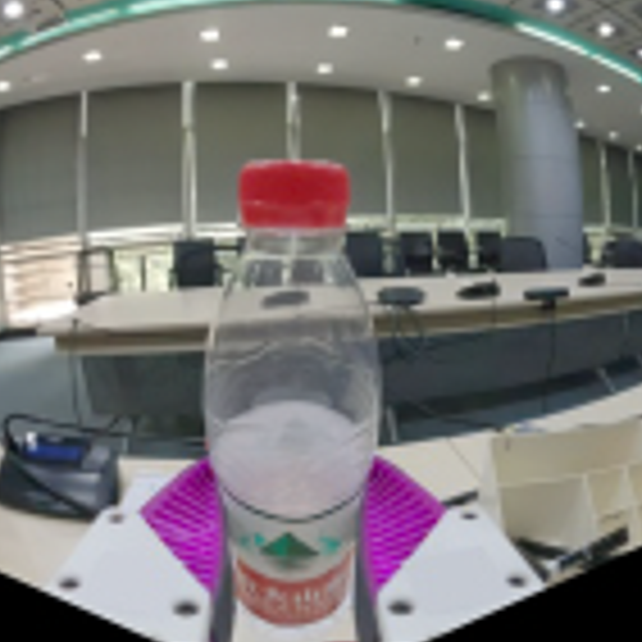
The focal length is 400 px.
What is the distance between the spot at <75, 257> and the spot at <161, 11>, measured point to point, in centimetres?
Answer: Close to 321 cm.
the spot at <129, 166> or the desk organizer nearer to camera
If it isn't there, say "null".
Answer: The desk organizer is nearer the lens.
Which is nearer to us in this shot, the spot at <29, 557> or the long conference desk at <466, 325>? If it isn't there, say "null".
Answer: The spot at <29, 557> is in front.
